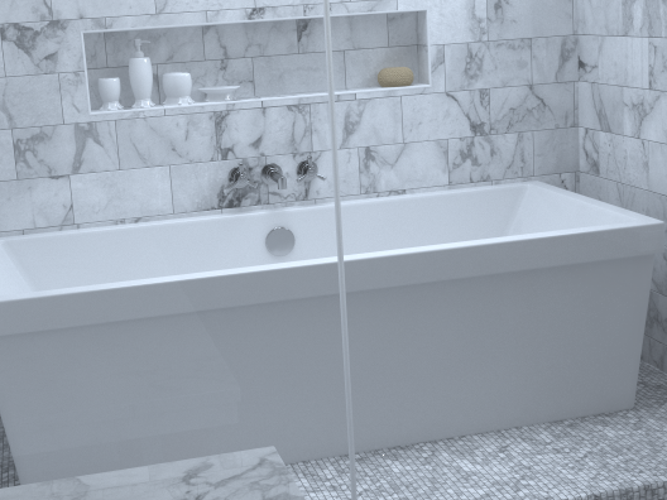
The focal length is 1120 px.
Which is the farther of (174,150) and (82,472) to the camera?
(174,150)

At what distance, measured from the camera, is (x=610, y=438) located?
165 inches

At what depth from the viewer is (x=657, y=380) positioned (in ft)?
15.2

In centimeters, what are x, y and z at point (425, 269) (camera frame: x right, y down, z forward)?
(36, 8, 441)

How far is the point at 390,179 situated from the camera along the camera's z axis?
526cm

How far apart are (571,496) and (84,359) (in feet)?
6.38

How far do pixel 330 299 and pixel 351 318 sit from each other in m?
0.11

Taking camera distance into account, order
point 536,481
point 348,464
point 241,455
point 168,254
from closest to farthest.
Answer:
point 241,455 < point 536,481 < point 348,464 < point 168,254

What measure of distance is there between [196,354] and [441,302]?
3.22 ft

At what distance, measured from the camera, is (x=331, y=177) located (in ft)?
17.2

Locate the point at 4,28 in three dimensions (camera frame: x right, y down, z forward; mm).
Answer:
(-1604, -1081, 5411)

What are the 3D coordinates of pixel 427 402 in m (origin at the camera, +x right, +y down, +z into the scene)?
(0.36, 0.58, 4.31)

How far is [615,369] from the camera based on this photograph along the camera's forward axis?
14.5 ft

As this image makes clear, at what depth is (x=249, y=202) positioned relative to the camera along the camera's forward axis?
523 cm

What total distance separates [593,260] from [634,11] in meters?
1.39

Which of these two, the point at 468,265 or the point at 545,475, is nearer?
the point at 545,475

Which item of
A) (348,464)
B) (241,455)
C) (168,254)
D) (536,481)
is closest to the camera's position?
(241,455)

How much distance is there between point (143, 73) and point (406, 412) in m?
2.18

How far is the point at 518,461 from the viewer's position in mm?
4090

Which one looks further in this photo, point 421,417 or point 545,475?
point 421,417

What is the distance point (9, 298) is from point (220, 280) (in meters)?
0.87

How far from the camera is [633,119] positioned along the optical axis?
507 centimetres

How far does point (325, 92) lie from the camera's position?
211 inches
